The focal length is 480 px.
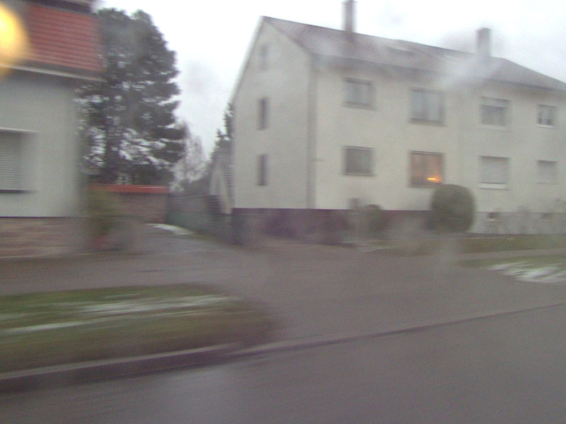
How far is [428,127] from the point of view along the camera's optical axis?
21740 millimetres

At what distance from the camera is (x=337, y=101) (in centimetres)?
1993

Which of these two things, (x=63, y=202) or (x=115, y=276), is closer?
(x=115, y=276)

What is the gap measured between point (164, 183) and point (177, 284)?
2551 cm

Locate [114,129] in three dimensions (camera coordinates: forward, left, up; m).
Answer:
(40.49, 14.23, 6.69)

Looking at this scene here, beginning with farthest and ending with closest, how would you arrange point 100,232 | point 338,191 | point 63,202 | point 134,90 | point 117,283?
1. point 134,90
2. point 338,191
3. point 100,232
4. point 63,202
5. point 117,283

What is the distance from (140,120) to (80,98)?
25028 millimetres

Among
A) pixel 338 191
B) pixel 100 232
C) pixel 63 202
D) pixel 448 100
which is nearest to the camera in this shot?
pixel 63 202

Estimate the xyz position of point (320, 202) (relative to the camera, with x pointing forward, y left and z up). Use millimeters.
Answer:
(19638, -1532, 403)

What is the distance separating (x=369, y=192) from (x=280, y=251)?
306 inches

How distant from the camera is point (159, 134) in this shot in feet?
123

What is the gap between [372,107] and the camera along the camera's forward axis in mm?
20555

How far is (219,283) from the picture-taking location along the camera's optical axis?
8731mm

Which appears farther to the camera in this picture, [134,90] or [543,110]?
[134,90]

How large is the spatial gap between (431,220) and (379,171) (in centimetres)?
302

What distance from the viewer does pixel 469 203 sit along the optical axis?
19890 millimetres

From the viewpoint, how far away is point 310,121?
19.3 m

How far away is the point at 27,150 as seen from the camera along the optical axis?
12.1 meters

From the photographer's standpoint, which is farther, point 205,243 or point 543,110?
point 543,110

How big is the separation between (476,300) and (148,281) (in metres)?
5.61

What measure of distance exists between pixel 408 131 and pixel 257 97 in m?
8.05

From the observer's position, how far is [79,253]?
12500 millimetres

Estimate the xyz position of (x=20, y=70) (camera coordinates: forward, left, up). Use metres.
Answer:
(11.86, 6.48, 3.36)
